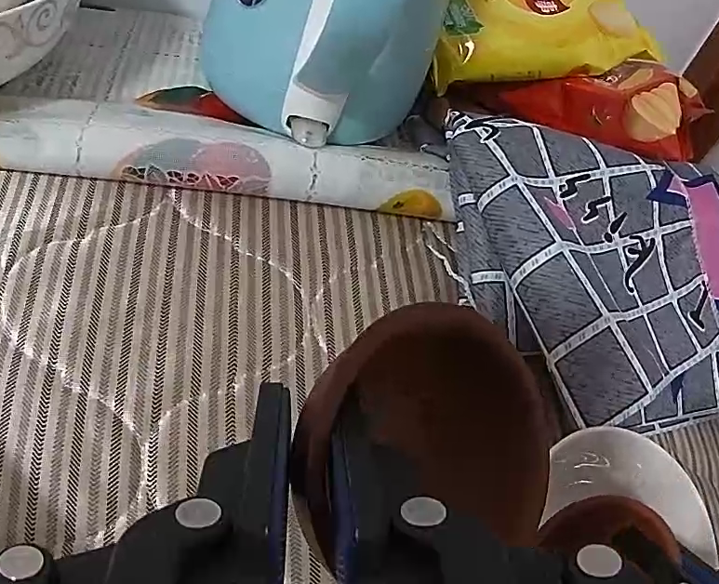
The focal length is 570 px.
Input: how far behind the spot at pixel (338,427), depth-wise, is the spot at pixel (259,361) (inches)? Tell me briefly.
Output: Something like 5.8 in.
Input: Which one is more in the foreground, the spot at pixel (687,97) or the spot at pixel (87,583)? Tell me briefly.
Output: The spot at pixel (87,583) is nearer.
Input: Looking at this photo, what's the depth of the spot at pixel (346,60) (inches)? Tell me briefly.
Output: Roughly 9.5 in from the viewpoint.
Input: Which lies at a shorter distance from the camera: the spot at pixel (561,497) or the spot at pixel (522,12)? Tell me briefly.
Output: The spot at pixel (561,497) is closer.
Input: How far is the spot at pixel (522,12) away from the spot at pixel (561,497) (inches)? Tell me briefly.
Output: Just about 12.6 in.
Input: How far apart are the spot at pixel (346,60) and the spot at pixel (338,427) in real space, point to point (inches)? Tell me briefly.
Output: They're about 7.4 in apart.
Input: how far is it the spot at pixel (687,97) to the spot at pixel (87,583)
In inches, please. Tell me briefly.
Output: About 17.4 in apart.
